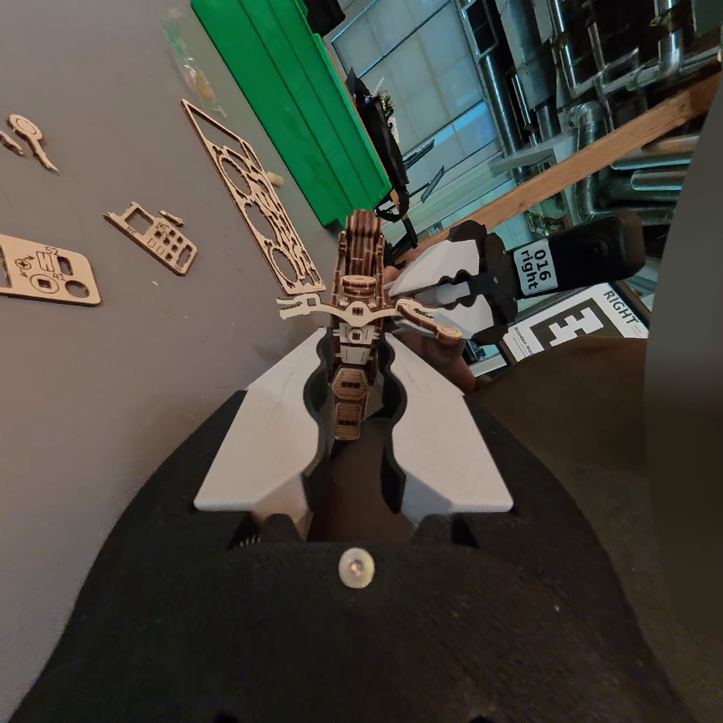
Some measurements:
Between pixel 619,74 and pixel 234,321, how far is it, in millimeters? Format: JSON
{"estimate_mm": 4403}
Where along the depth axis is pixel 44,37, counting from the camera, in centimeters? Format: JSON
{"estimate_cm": 15}
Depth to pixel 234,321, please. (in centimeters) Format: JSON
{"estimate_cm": 19}
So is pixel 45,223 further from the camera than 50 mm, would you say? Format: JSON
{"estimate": true}
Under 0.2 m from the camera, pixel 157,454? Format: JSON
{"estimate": true}
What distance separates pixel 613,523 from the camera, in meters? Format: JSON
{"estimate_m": 0.17}
